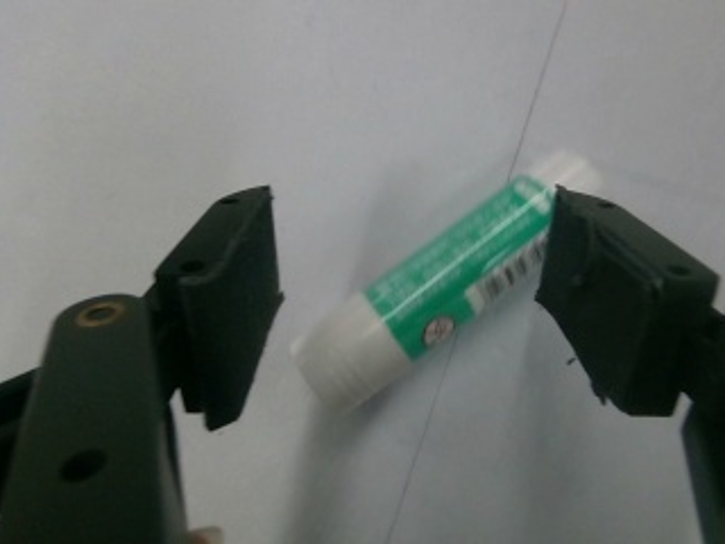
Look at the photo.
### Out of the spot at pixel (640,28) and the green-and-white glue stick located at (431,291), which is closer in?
The green-and-white glue stick located at (431,291) is nearer the lens.

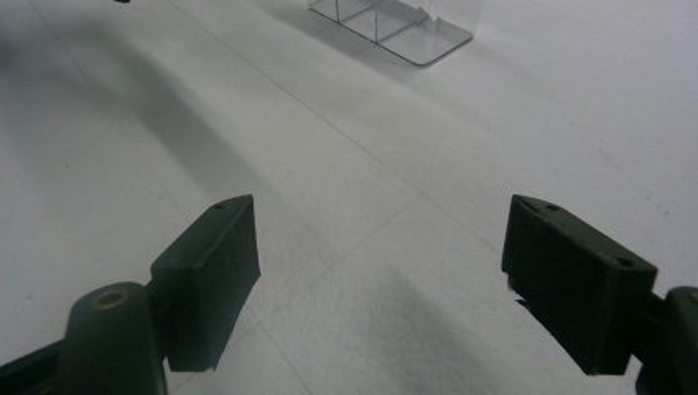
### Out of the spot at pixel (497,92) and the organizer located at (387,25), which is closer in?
The spot at pixel (497,92) is nearer the lens.

